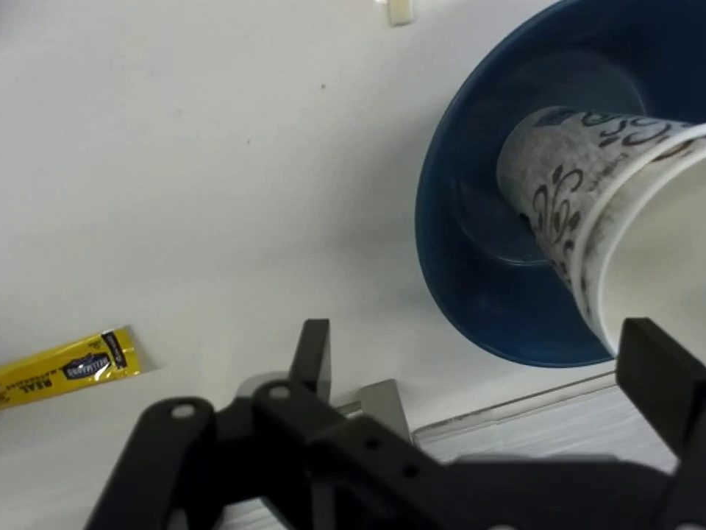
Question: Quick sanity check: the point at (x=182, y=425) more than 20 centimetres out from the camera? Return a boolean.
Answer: false

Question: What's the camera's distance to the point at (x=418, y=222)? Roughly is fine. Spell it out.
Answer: twenty-three centimetres

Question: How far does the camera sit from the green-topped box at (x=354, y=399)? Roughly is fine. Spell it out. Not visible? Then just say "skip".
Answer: skip

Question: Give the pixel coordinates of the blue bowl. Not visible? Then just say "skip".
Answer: (x=465, y=243)

